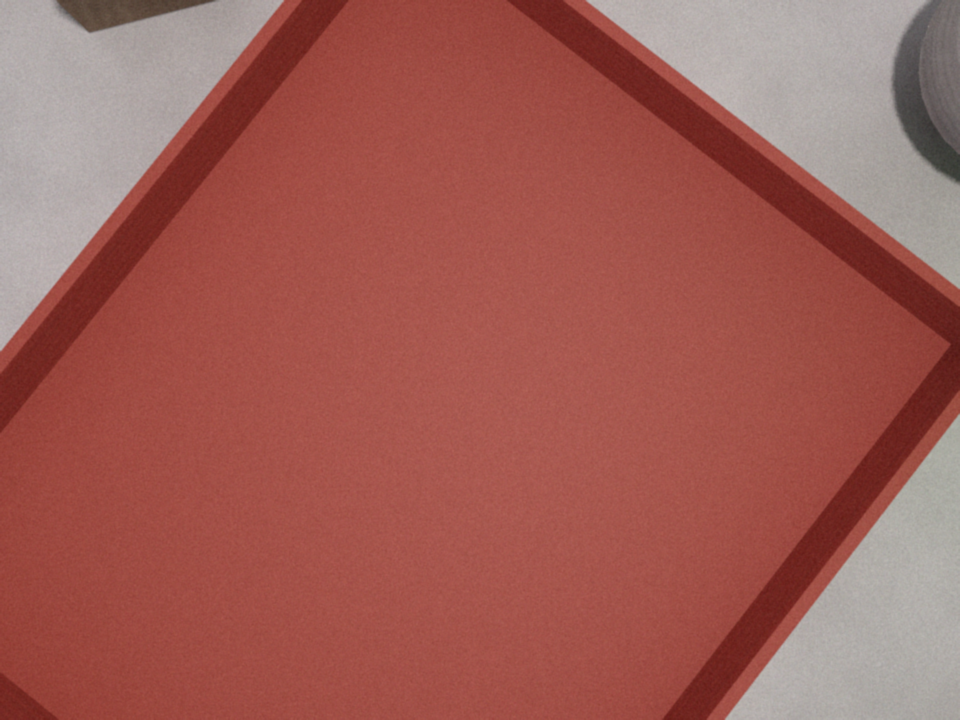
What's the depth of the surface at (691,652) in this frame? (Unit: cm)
27.8 centimeters
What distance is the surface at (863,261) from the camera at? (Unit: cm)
27.3 centimeters
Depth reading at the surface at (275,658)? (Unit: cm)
27.8 centimeters
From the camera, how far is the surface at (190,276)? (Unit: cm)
28.2 centimeters
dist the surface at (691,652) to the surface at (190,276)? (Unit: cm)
16.1 centimeters
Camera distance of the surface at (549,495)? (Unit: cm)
28.0 centimeters
